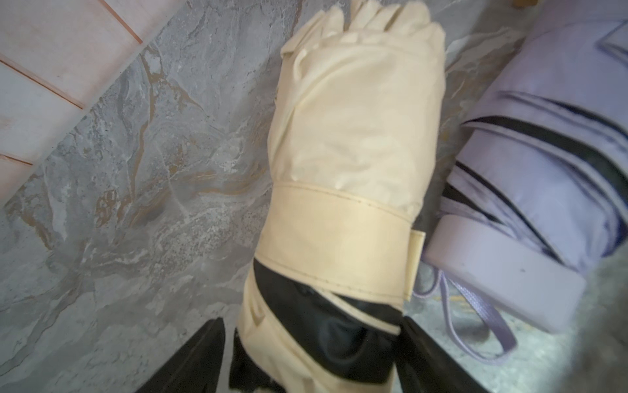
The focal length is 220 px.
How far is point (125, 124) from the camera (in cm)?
15.9
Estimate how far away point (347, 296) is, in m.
0.07
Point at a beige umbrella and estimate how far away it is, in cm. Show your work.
Position in the image: (354, 136)
Edges: (273, 187), (419, 211)
Apparent size = sqrt((419 - 273)**2 + (211 - 187)**2) = 148 px
True size ~ 5.5 cm
Distance = focal length * true size / apparent size = 220 * 5.5 / 148 = 8.2 cm
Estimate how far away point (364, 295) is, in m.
0.07
